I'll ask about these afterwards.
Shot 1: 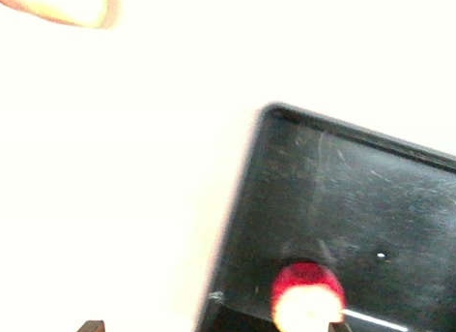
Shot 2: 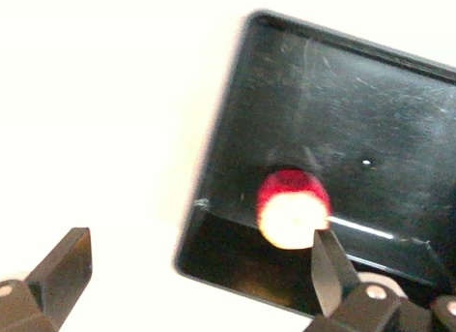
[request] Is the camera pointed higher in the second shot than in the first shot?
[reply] no
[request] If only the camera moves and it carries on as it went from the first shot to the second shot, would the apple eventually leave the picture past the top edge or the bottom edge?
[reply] the top edge
